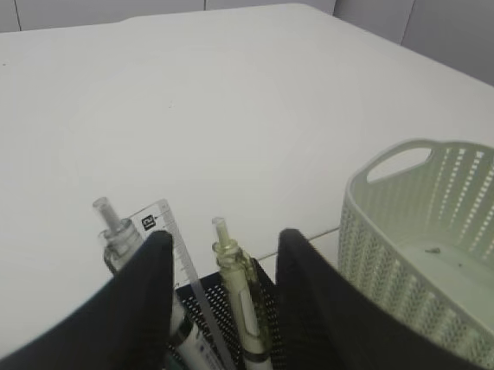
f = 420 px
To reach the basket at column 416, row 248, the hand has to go right.
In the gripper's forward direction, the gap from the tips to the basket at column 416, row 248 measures 8 in.
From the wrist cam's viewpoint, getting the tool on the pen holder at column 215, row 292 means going down.
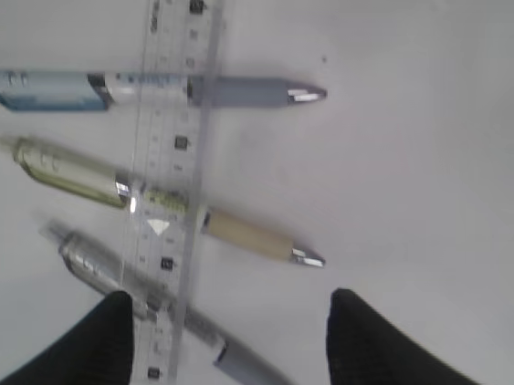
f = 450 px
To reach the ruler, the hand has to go left.
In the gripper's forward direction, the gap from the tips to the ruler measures 4 in.
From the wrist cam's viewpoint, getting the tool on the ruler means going up.
